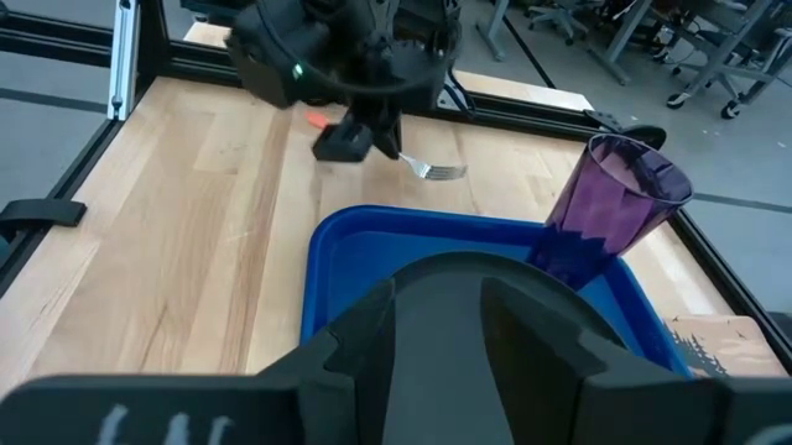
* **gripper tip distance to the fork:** 408 millimeters
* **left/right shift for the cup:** 164 millimeters right
